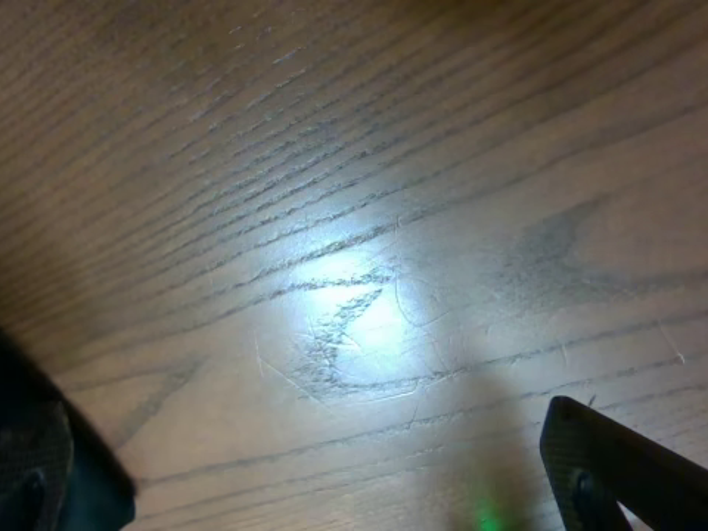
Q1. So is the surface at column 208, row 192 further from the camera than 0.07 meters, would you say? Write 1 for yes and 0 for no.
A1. 1

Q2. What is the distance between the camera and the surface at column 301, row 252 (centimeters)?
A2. I'd estimate 17.1 centimeters.

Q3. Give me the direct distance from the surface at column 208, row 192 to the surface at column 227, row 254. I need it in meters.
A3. It comes to 0.024 meters.

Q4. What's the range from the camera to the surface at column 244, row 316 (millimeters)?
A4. Roughly 184 millimeters.

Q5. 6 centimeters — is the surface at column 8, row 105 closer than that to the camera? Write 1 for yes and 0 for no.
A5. 0

